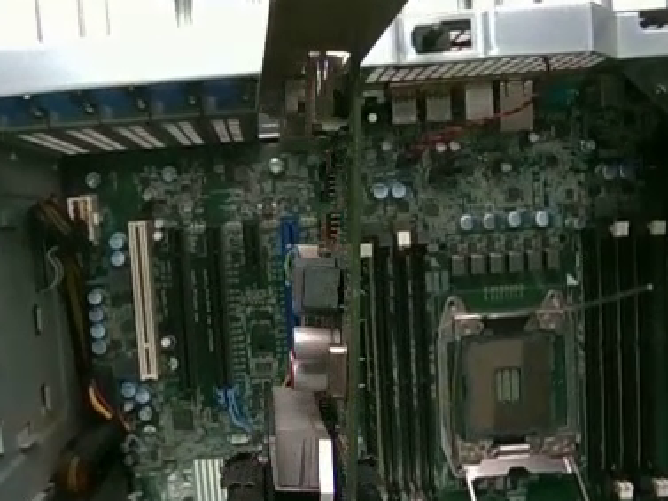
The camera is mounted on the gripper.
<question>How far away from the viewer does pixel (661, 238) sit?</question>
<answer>40.2 cm</answer>
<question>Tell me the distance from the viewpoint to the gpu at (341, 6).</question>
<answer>10.7 cm</answer>
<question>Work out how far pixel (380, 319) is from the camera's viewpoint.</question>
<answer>39.0 cm</answer>
